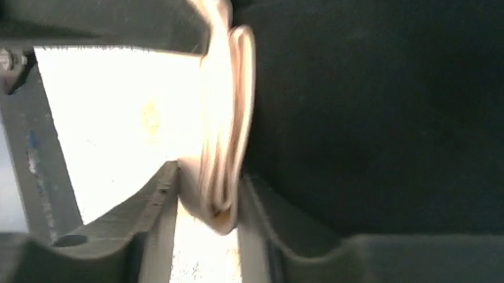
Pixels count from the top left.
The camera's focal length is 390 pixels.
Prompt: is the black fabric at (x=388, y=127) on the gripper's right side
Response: Yes.

